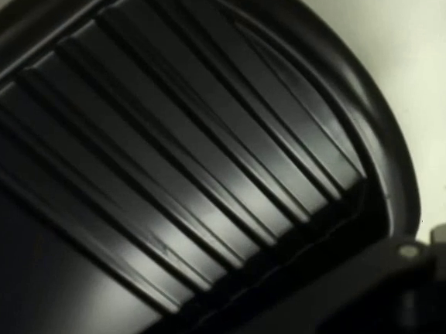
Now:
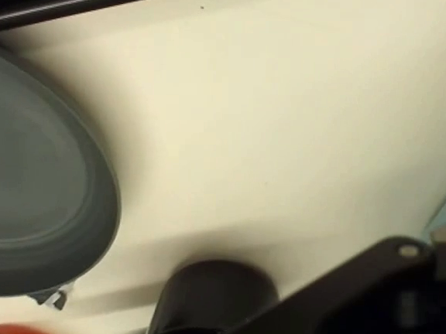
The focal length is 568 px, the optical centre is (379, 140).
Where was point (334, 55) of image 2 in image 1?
out of view
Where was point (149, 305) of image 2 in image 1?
out of view
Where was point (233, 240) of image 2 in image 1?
out of view
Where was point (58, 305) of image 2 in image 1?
out of view
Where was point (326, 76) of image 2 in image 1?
out of view
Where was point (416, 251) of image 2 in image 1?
on the gripper
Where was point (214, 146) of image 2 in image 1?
out of view
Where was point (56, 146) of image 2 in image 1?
out of view
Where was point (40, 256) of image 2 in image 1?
out of view
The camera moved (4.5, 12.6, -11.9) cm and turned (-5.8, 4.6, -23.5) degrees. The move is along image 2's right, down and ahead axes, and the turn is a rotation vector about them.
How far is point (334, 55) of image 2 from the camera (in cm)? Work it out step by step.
Same point in image 1: out of view, so can't triangulate
Estimated depth: about 41.3 cm
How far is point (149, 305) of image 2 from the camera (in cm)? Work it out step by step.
Same point in image 1: out of view, so can't triangulate
Estimated depth: about 55.4 cm
